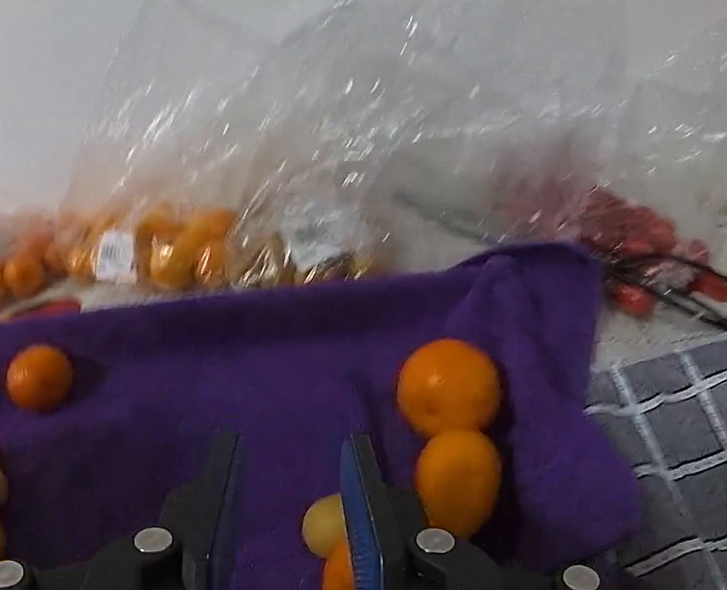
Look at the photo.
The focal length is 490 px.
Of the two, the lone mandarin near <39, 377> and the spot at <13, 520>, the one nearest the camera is the spot at <13, 520>.
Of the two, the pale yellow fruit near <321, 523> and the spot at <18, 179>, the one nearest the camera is the pale yellow fruit near <321, 523>.
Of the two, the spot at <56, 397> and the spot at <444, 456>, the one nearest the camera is the spot at <444, 456>.
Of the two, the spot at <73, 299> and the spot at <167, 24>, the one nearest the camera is the spot at <167, 24>.
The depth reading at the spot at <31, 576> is 57 millimeters.
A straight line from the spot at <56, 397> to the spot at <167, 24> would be 241 millimeters long.
